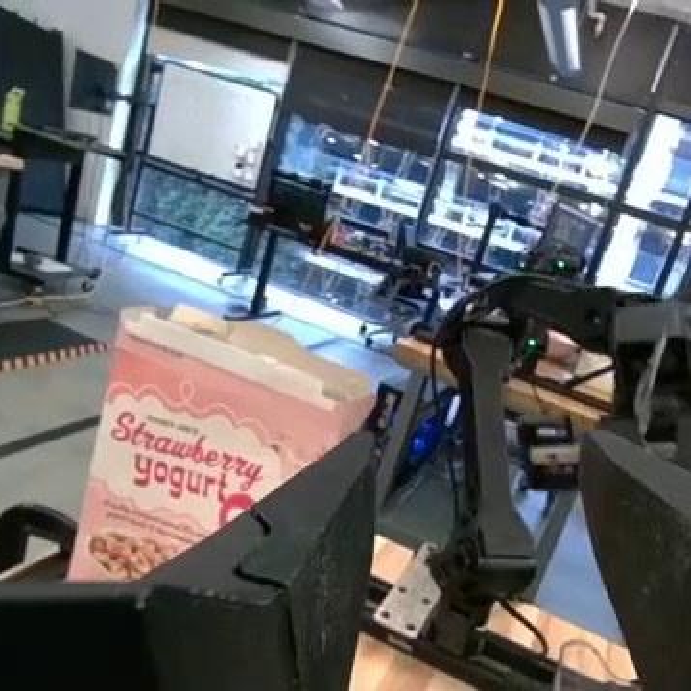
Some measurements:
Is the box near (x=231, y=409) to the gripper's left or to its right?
left
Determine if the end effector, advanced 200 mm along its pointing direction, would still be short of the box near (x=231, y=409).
yes
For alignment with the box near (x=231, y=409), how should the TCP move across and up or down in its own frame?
152 mm to the left, then 141 mm down
